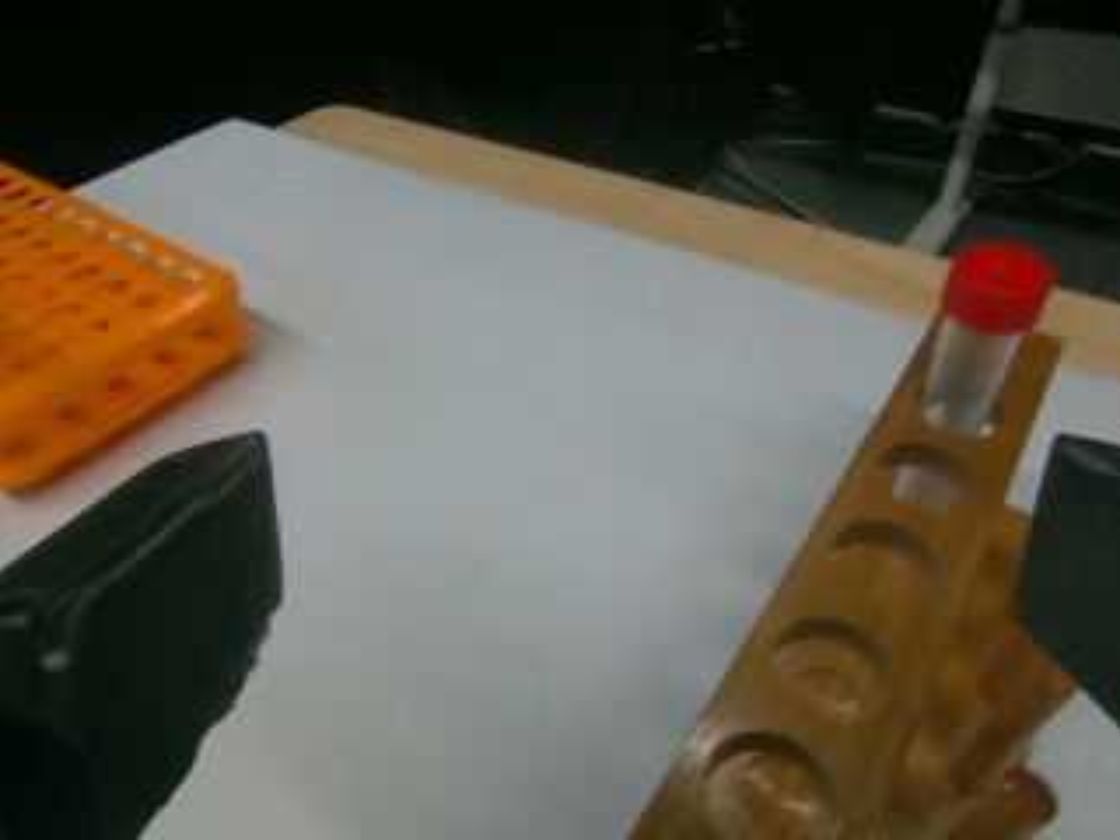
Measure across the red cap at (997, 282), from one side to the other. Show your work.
Physical size ≈ 1.9 cm
Edges: (997, 246), (997, 330)
Size in the image = 330 - 246 = 84 px
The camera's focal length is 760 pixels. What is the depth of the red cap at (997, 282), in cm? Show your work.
Distance from the camera = focal length × physical size / size in the image = 760 × 1.9 / 84 = 17.2 cm
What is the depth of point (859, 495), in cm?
18.0
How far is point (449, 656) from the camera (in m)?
0.248
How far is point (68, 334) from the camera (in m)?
0.312
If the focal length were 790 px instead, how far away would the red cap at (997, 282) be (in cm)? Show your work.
Distance from the camera = focal length × physical size / size in the image = 790 × 1.9 / 84 = 17.9 cm
